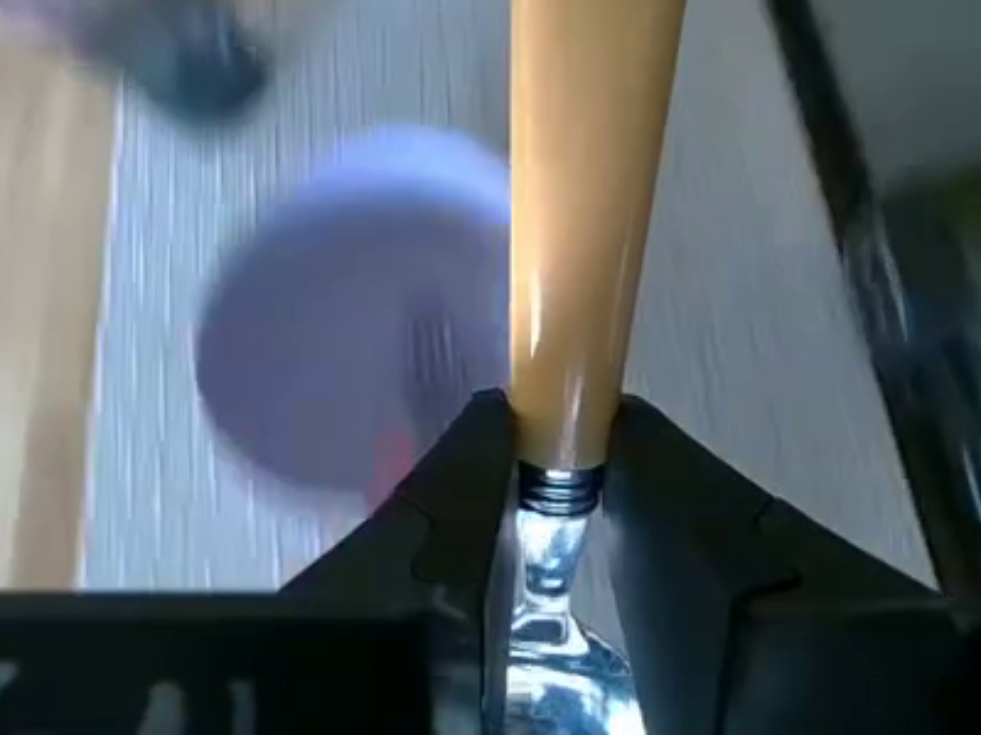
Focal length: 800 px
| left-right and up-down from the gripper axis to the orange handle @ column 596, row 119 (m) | right: 0.000, up: 0.045 |
